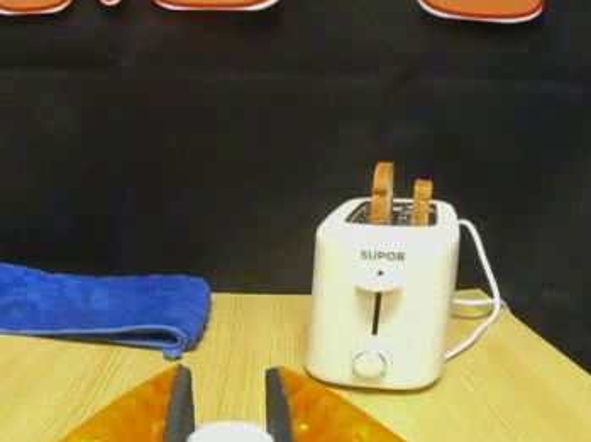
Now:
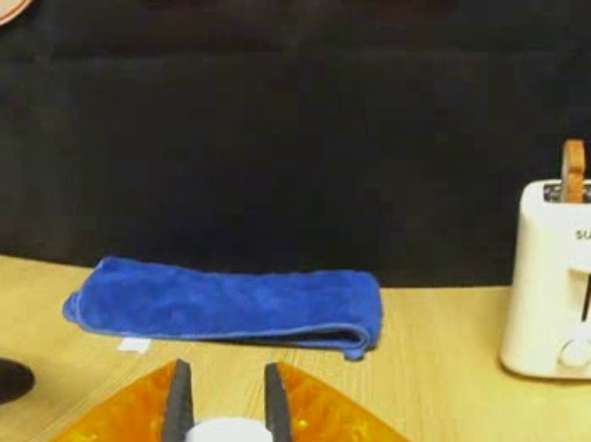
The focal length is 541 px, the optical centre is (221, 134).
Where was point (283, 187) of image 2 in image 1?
[116, 196]
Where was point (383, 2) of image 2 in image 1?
[214, 25]
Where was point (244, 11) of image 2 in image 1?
[86, 29]
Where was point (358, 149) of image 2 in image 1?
[183, 163]
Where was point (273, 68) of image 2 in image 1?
[107, 85]
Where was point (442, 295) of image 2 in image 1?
[271, 301]
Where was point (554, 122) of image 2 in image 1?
[378, 143]
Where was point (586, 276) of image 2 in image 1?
[373, 294]
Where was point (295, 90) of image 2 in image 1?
[126, 106]
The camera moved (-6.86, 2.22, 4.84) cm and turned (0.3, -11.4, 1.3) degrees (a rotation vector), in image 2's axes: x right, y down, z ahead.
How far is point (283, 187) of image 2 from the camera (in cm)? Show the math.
In image 1: (116, 196)
Lens distortion: too large to triangulate
Depth by eye ≈ 62.5 cm
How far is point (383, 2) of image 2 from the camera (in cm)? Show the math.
In image 1: (214, 25)
Lens distortion: too large to triangulate
Depth by eye ≈ 55.2 cm
